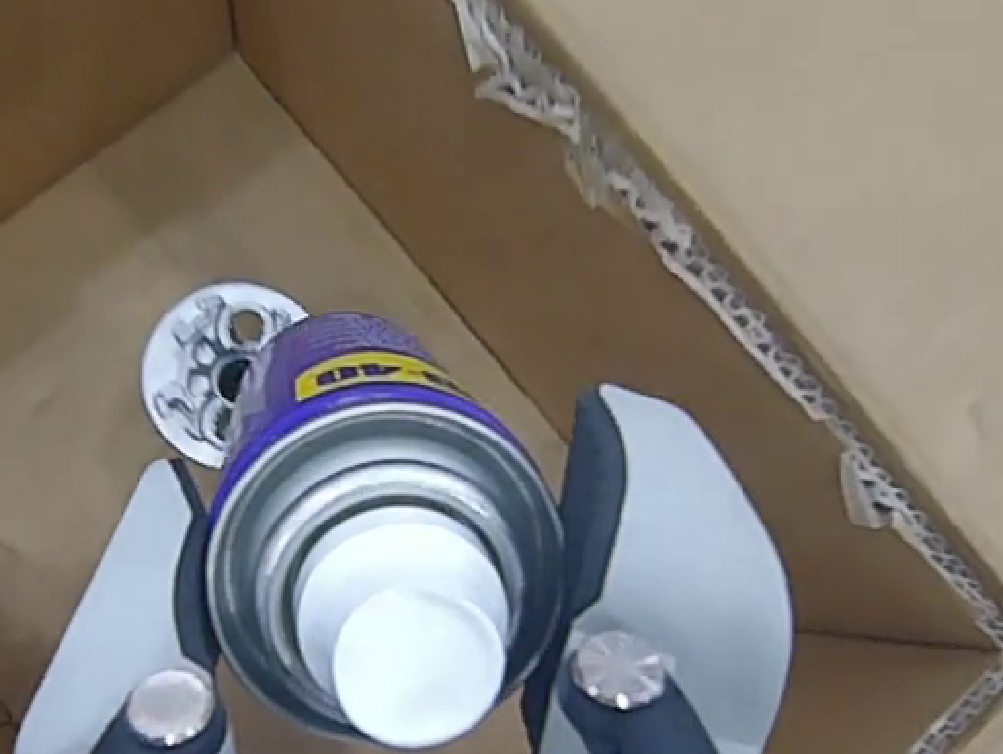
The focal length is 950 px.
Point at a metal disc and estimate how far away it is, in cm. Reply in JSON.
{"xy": [196, 358], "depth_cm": 29.3}
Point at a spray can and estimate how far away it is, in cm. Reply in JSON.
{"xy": [381, 534], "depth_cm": 10.1}
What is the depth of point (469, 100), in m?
0.241
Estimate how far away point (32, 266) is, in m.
0.344
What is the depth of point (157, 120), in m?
0.354
